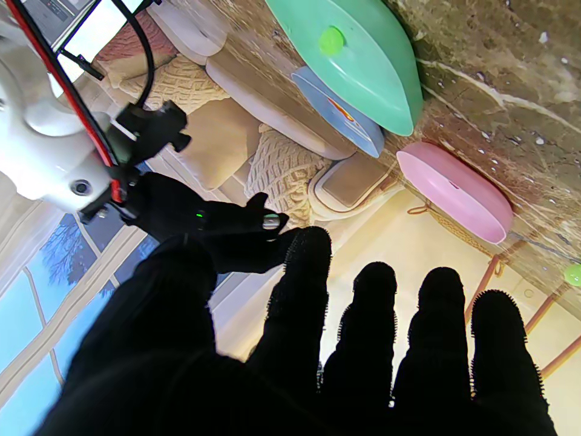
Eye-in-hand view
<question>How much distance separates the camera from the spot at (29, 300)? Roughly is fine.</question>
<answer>84cm</answer>
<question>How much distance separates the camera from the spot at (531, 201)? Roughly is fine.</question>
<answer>23cm</answer>
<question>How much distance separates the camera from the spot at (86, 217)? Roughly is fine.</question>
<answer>27cm</answer>
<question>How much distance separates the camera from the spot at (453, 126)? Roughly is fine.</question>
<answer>23cm</answer>
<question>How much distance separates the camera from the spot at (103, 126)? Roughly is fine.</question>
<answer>26cm</answer>
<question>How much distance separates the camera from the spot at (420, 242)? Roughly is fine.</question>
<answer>62cm</answer>
